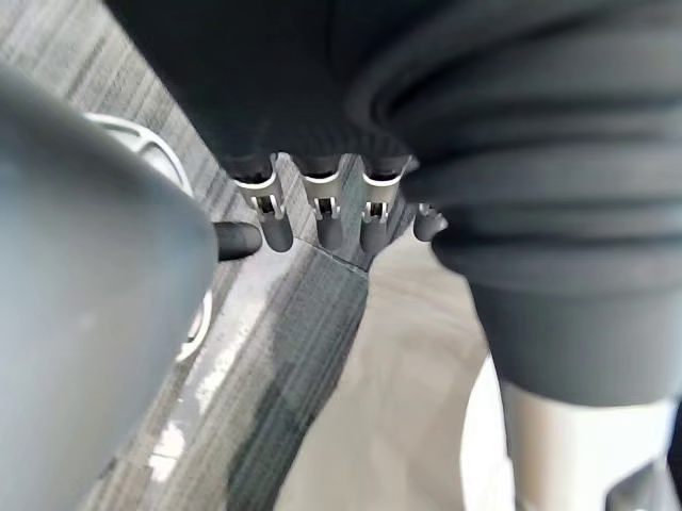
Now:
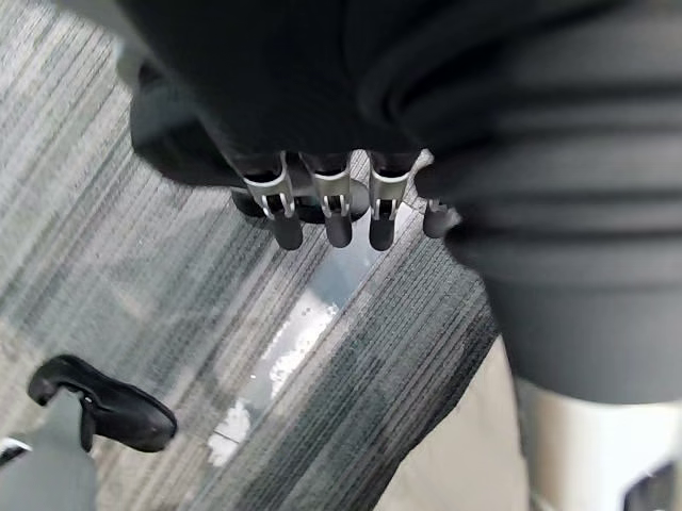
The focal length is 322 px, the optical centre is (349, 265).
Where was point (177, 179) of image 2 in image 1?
moved
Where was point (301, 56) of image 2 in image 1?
on the gripper
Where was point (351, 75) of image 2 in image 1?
on the gripper
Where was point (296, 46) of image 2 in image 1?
on the gripper
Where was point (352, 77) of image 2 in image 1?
on the gripper
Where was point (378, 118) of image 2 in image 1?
on the gripper
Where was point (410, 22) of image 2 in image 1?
on the gripper
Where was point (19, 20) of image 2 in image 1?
out of view
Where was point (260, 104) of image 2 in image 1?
on the gripper
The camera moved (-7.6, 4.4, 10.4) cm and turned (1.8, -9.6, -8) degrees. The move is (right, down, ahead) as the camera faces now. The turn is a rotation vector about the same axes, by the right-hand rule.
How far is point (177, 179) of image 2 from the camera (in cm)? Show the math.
Same point in image 1: it moved, so can't triangulate
Depth by eye ≈ 14.8 cm
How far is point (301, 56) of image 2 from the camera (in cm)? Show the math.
Same point in image 1: it moves with the camera, so can't triangulate
Depth by eye ≈ 6.2 cm
